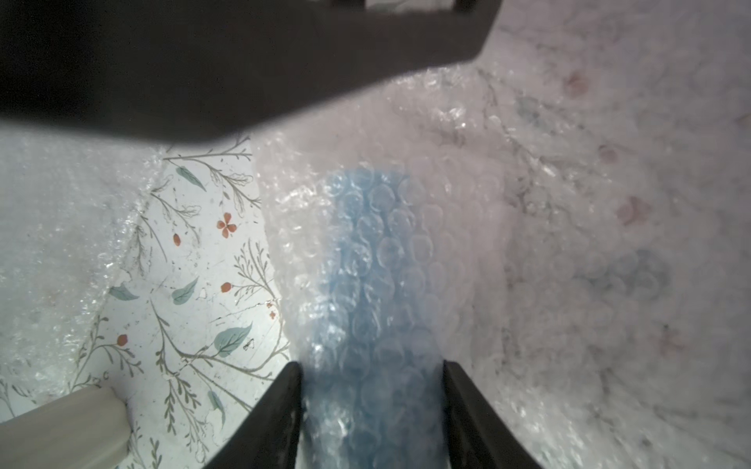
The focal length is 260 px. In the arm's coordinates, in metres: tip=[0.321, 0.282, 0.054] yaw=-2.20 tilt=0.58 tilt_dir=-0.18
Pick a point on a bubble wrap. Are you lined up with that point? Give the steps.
Bubble wrap: pixel (74, 181)
Spot straight below the gripper: (396, 340)
Offset right in the picture ≈ -0.256 m
Offset up in the picture ≈ 0.090 m
Picture right, in the arm's axes = (cos(yaw), sin(yaw)) = (cos(-2.20), sin(-2.20)) = (-0.589, -0.808)
Picture up, in the arm's axes = (-sin(yaw), cos(yaw)) = (0.808, -0.589)
Move = offset right · picture right + offset up · picture up = -0.256 · (-0.589, -0.808) + 0.090 · (0.808, -0.589) = (0.224, 0.154) m
Target = tip + move = (0.321, 0.282) + (0.224, 0.154) = (0.545, 0.436) m
Distance to move = √(0.224² + 0.154²) = 0.272 m
Lined up (within 0.02 m)? 0.272 ≥ 0.02, so no
